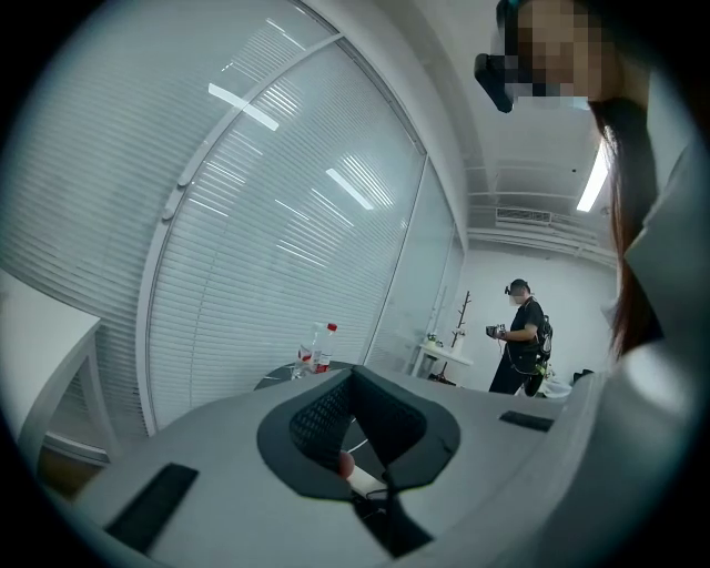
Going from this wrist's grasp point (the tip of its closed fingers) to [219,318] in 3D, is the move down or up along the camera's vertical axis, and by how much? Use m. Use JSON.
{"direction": "down", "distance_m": 0.061}

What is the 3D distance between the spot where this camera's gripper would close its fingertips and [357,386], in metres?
0.020

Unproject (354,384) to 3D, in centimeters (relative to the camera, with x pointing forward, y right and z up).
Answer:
(9.7, -0.1, -6.4)

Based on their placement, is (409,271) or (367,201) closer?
(367,201)

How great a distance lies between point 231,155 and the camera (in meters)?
0.357

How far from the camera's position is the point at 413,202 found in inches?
43.37

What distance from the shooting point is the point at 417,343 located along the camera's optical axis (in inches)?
66.78

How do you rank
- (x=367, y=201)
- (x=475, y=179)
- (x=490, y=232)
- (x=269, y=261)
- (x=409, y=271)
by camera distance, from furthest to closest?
(x=490, y=232) > (x=475, y=179) > (x=409, y=271) > (x=367, y=201) > (x=269, y=261)

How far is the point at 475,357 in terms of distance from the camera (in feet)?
7.279

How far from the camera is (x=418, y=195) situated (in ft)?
3.668

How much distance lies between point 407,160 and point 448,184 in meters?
0.878

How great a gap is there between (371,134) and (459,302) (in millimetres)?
2739

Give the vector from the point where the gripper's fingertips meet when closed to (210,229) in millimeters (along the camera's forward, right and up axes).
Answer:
(272, -433, 212)

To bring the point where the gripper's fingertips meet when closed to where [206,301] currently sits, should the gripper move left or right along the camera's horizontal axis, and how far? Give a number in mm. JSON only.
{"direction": "left", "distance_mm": 466}

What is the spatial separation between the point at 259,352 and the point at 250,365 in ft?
0.212

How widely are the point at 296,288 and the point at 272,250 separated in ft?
0.579

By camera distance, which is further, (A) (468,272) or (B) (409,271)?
(A) (468,272)

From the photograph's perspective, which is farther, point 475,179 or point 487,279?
point 487,279

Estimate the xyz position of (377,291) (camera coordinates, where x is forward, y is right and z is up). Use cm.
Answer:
(100.2, 13.0, -4.7)

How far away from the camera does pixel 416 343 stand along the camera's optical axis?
1667mm

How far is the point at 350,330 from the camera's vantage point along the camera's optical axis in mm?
900

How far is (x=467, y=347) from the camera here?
7.633ft

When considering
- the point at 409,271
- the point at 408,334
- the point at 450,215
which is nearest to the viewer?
the point at 409,271

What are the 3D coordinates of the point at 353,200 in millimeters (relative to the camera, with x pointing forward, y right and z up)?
(731, -13, 389)

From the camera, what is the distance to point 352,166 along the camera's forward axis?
68.2cm

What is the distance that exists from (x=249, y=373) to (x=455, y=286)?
2.820 meters

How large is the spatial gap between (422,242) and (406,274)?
0.331 m
